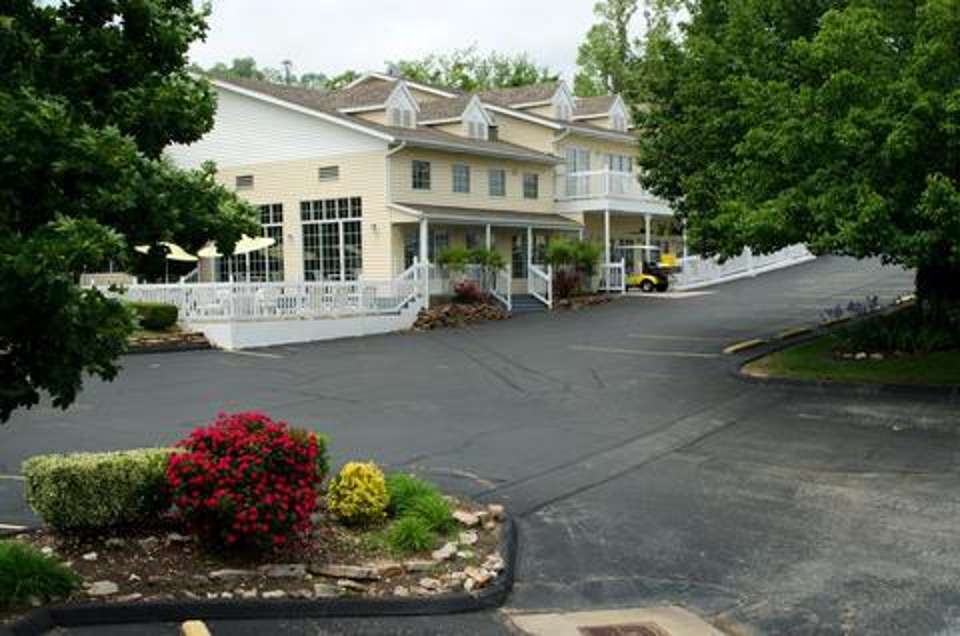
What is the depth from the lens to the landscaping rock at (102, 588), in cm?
627.9
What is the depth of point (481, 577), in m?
6.867
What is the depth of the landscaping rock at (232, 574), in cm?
657.4
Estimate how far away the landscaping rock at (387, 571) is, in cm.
689.8
